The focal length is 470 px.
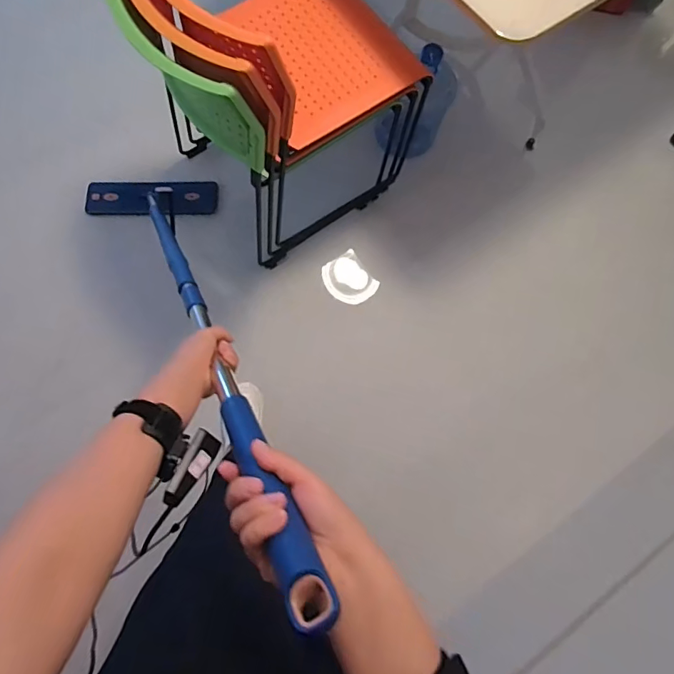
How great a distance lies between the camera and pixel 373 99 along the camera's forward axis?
0.988 meters

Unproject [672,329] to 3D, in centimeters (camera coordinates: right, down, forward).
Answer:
(116.2, -4.6, 174.7)

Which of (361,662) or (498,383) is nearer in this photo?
(361,662)

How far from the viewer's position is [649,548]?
1058mm

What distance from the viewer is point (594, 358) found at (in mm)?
1902

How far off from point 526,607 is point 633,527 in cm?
35.1

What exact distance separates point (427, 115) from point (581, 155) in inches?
42.05

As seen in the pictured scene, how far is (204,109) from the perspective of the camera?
83.4 cm

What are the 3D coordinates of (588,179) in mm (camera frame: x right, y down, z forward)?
(1067, -690, 2015)

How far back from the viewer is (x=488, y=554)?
1.411m

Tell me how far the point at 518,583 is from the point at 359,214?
1091 millimetres

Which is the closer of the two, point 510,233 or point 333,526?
point 333,526

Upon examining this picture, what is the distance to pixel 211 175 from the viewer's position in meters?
1.495

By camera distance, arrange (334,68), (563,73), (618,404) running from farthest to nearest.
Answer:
(563,73)
(618,404)
(334,68)

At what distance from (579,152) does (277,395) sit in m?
1.713

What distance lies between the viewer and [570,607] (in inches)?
47.67

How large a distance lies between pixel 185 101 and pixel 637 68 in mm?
1893

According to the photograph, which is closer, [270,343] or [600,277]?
[270,343]

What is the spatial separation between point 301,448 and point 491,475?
1.900ft

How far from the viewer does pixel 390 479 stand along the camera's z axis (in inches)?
62.58

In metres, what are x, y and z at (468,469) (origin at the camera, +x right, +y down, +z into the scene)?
(0.379, 0.377, 1.504)

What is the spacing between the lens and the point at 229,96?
67.2 cm

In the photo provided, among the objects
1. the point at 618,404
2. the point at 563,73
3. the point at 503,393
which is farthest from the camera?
the point at 563,73
